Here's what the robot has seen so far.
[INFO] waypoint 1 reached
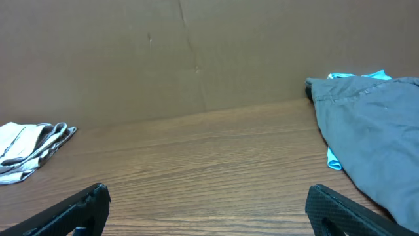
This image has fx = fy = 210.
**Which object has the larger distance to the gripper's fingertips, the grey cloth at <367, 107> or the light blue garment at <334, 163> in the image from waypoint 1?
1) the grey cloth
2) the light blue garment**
1)

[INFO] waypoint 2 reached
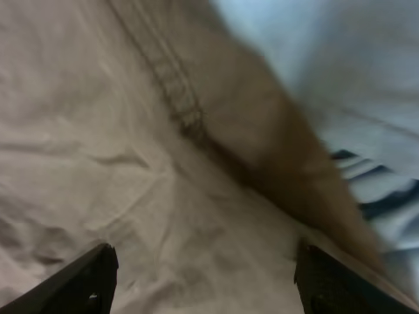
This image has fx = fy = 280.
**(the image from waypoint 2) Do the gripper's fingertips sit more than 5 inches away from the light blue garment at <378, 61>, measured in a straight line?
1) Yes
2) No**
2)

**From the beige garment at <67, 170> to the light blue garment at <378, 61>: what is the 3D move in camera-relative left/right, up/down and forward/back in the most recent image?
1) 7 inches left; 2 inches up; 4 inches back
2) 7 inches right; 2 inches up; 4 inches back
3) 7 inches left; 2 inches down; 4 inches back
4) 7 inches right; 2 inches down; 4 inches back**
2)

